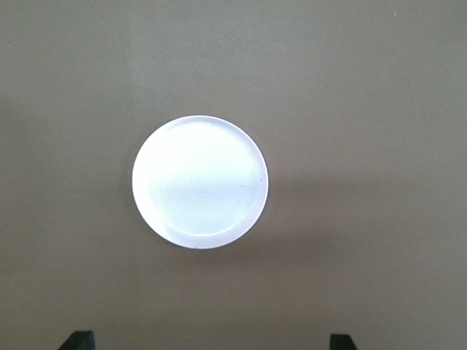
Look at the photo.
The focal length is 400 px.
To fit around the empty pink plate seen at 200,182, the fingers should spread 19 centimeters.
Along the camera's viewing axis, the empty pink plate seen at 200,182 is 56 centimeters out.
